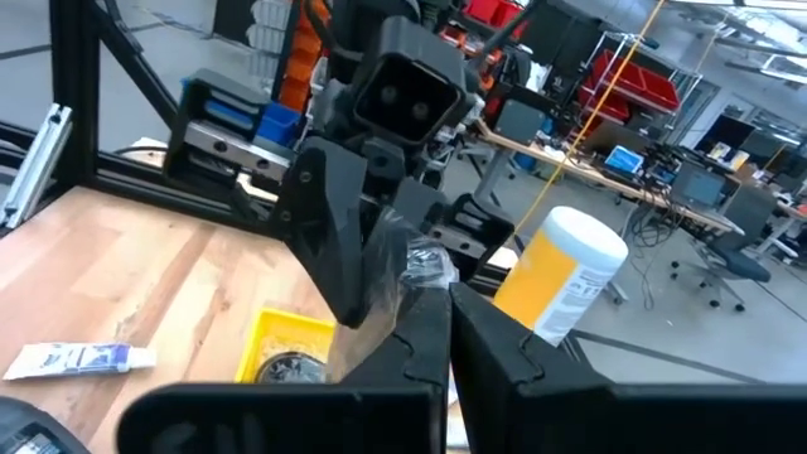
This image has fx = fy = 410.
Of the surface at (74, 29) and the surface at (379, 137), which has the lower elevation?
The surface at (74, 29)
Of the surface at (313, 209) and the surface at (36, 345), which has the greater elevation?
The surface at (313, 209)
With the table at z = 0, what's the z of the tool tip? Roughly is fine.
Approximately 12 inches
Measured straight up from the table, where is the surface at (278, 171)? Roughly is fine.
Approximately 11 inches
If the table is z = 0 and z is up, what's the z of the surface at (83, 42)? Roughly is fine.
Approximately 7 inches
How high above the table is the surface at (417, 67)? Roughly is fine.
Approximately 14 inches
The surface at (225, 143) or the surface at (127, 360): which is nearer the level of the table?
The surface at (127, 360)
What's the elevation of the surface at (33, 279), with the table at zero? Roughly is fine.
Approximately 0 inches
